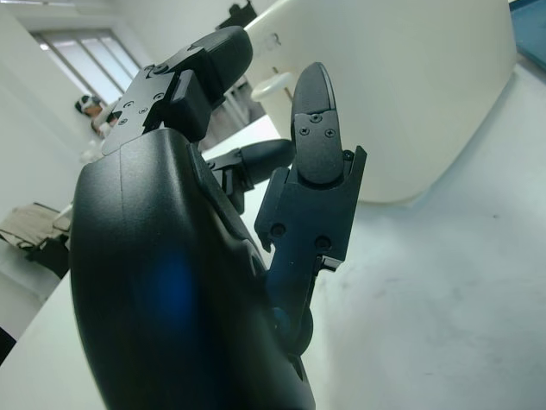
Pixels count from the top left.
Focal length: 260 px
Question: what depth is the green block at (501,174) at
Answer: not in the image

Question: What's the distance from my viewpoint to the toaster at (404,93)?
Answer: around 157 mm

